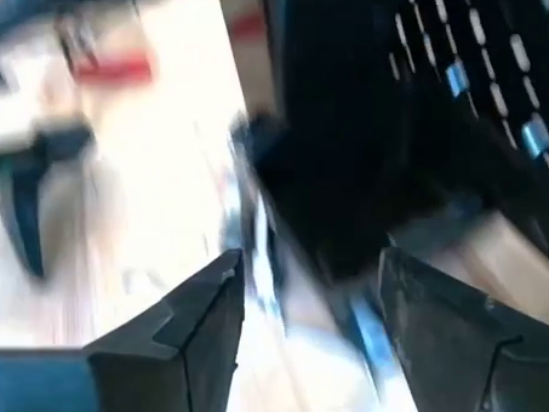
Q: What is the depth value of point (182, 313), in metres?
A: 0.069 metres.
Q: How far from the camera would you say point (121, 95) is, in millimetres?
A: 362 millimetres.
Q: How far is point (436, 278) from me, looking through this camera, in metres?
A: 0.082 metres.
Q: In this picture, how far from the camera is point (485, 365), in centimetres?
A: 6.1 centimetres.
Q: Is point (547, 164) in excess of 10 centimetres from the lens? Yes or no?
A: Yes.
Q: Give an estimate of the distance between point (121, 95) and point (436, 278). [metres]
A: 0.351 metres.
